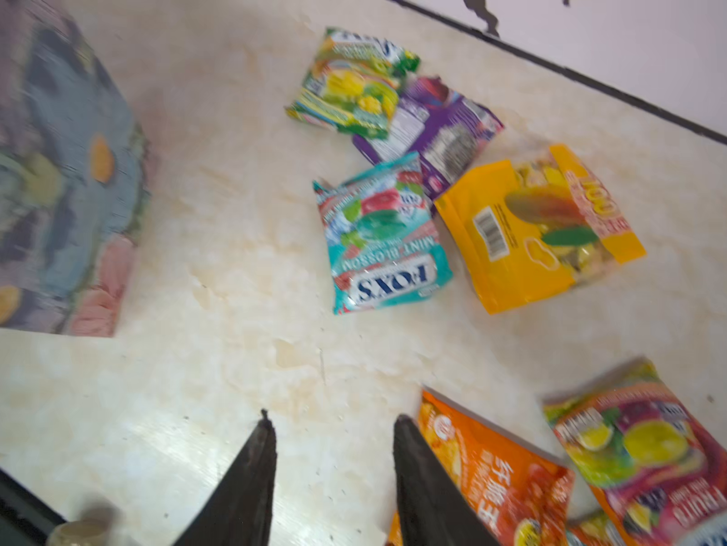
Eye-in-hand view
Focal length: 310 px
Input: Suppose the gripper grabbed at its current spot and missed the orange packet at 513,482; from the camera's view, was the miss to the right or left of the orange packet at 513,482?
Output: left
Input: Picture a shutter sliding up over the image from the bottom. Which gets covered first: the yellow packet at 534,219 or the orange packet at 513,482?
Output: the orange packet
